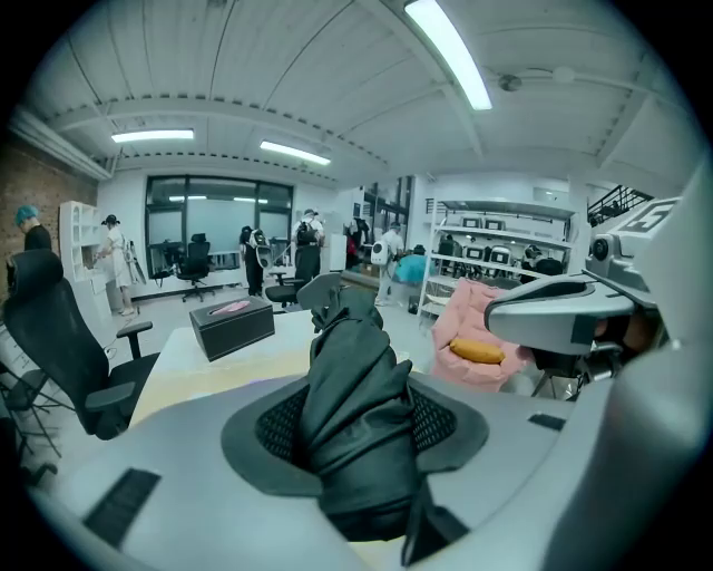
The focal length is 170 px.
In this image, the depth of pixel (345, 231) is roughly 5.19 m.
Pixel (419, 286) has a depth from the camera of 3.52 m.
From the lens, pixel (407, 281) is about 3.73 m away.
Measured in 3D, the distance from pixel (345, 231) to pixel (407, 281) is 2.66 m.
